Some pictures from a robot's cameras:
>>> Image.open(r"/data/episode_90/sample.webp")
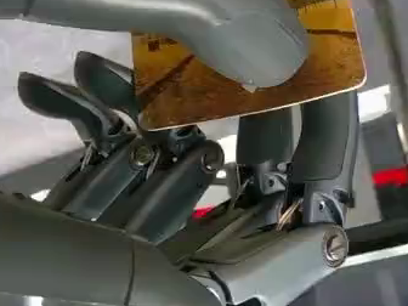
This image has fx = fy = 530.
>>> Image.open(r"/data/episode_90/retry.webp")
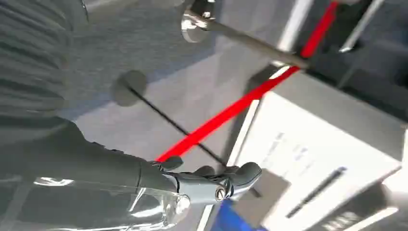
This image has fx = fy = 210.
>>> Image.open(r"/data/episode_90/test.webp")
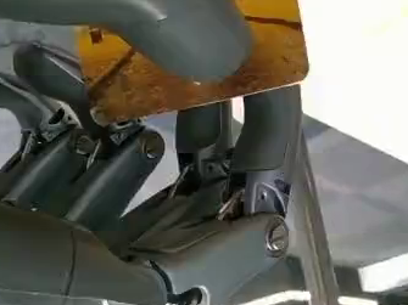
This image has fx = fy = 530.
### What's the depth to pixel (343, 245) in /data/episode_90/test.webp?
About 3.18 m from the camera.

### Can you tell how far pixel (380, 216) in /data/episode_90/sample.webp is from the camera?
Somewhere near 0.99 m.

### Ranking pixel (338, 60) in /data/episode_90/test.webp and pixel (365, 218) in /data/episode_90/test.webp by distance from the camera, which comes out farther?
Farther: pixel (365, 218) in /data/episode_90/test.webp

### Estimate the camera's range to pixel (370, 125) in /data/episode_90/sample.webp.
I'd estimate 3.60 m.

